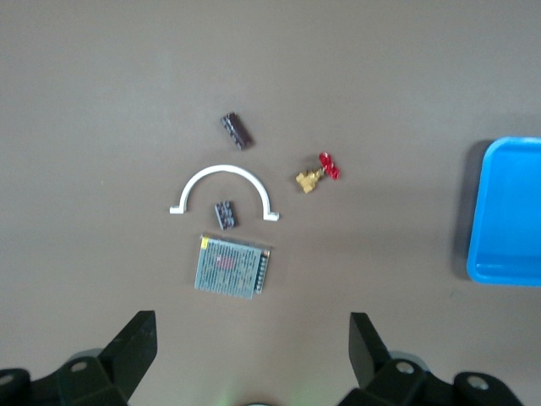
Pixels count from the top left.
[request] Where along the depth axis is the white curved clamp, counting from the camera? Answer in centimetres. Tell me briefly.
[reply] Depth: 59.4 centimeters.
[request] what correction lines the end effector up with the white curved clamp? horizontal and vertical
Answer in centimetres. Tell me briefly.
[reply] Shift it 0.2 centimeters to the right and 0.7 centimeters up.
